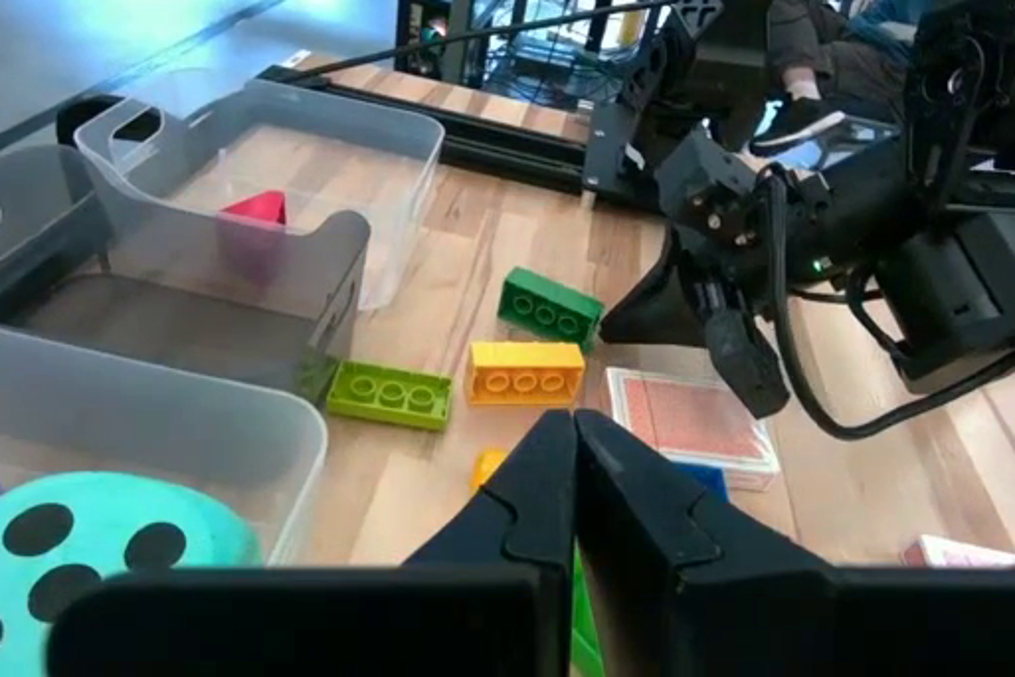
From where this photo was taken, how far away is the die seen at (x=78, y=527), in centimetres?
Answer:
About 18.9 cm
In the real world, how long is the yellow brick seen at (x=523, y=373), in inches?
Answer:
About 2.6 in
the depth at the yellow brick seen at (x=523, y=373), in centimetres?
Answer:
About 36.1 cm
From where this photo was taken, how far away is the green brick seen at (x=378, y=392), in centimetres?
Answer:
About 35.5 cm
